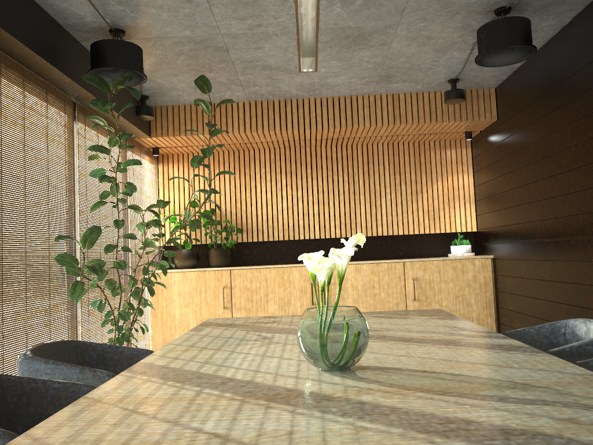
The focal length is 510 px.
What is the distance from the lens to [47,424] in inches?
59.4

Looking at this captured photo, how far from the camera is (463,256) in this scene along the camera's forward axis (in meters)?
7.21

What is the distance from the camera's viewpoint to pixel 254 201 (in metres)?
7.96

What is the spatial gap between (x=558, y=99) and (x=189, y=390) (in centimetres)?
485

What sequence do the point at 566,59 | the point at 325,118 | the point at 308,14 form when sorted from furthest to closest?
the point at 325,118, the point at 566,59, the point at 308,14

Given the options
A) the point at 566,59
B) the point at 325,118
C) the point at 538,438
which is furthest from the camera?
the point at 325,118

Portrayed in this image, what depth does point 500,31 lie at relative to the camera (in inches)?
172

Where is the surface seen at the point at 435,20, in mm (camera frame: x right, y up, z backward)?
(1285, 1862, -4738)

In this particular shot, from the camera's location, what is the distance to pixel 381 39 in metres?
5.10

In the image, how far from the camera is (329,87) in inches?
255

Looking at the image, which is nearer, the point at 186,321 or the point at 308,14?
the point at 308,14

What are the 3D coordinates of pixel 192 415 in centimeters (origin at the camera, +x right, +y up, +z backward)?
(-31, -58, -154)

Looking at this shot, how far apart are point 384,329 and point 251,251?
522 cm

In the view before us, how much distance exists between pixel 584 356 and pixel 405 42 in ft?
11.9

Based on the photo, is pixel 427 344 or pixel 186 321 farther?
pixel 186 321

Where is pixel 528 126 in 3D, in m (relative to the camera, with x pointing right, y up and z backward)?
(2.66, 1.10, -5.88)

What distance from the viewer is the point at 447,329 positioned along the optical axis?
2.93 m

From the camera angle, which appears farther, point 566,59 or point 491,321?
point 491,321

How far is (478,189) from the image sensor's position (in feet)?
25.2

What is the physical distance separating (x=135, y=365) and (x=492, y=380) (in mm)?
1515

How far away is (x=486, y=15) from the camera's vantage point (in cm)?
468

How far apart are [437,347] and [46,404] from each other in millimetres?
1830

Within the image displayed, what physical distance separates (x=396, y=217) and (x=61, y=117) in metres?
4.89
